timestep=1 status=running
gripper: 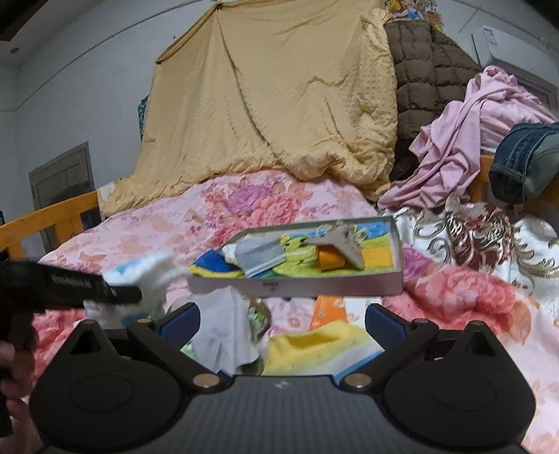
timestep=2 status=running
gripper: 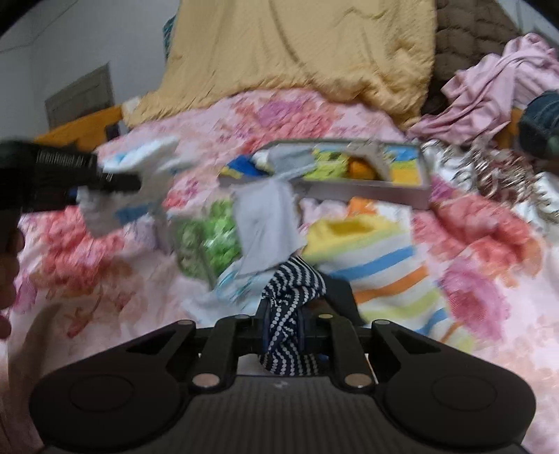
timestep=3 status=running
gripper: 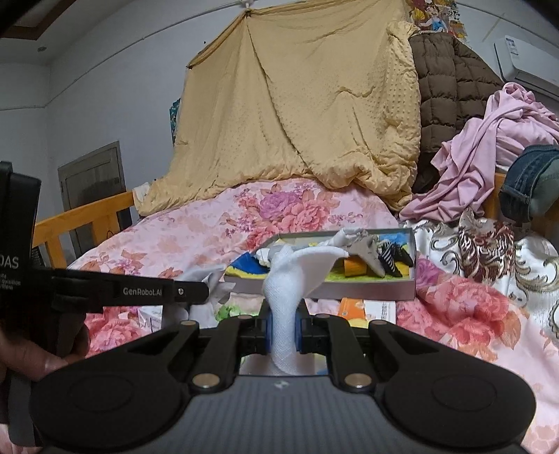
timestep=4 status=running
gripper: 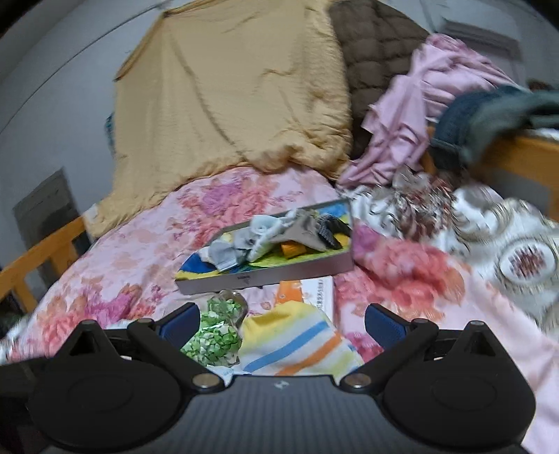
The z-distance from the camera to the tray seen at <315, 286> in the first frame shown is 13.9 inches.
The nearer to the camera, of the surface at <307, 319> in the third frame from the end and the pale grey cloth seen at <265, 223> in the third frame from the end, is the surface at <307, 319> in the third frame from the end.
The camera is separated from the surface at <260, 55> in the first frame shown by 38.7 inches.
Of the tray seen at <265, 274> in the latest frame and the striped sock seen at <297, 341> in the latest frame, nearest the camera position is the striped sock.
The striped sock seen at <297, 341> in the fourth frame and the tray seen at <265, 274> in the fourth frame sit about 7.4 inches from each other.
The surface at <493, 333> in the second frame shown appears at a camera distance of 5.8 inches.
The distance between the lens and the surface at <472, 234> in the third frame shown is 14.3 inches.
